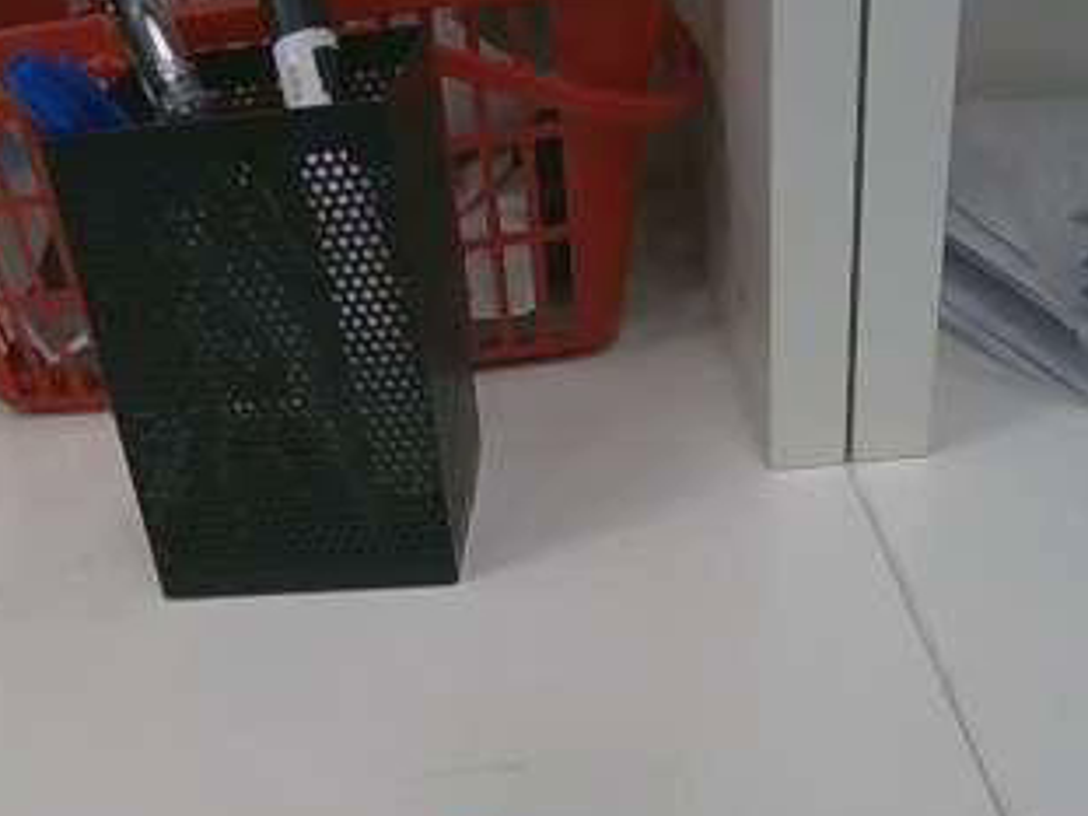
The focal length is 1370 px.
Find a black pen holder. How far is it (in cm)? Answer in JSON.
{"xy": [264, 246], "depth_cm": 26.8}
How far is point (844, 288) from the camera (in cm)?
30.3
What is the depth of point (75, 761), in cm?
27.3
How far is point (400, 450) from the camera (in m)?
0.291
